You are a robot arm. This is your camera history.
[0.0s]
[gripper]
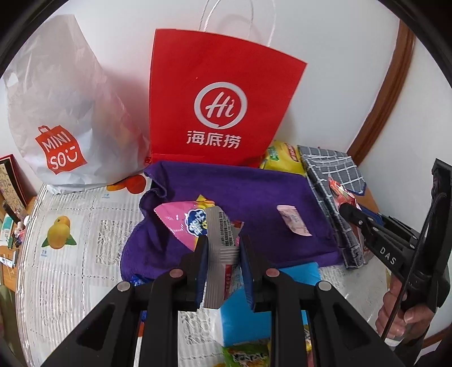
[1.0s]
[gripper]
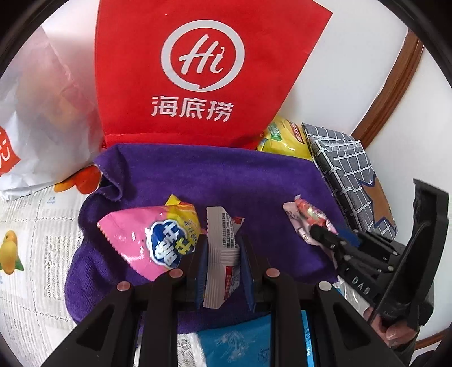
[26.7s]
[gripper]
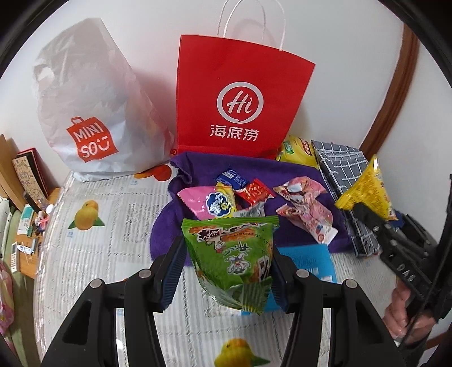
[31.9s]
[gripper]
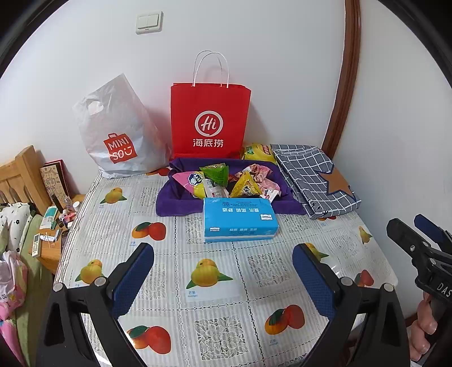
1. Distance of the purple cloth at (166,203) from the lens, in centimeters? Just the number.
39.7
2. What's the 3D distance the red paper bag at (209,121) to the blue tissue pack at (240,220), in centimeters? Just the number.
31.4
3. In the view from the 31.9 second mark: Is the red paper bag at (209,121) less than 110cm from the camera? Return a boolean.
True
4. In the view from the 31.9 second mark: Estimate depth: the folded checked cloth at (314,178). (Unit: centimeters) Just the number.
56.4
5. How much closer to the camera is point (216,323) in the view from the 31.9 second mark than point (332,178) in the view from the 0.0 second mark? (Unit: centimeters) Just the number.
18.3
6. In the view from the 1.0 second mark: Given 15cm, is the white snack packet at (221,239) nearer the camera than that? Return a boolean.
True
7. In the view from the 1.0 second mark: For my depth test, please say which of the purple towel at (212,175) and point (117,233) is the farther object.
purple towel at (212,175)
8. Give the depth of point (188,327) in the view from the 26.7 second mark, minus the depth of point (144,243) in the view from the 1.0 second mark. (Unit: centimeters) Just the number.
6.8
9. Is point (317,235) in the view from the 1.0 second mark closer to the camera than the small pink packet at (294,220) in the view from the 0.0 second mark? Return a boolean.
True
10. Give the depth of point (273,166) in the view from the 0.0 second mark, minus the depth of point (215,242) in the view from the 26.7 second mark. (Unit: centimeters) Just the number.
28.0
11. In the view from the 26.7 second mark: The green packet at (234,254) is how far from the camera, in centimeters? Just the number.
9.1
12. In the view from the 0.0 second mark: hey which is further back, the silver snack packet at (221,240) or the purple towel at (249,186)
purple towel
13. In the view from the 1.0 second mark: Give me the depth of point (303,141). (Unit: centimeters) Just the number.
31.9
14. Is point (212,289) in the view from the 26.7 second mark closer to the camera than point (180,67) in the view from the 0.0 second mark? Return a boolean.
True
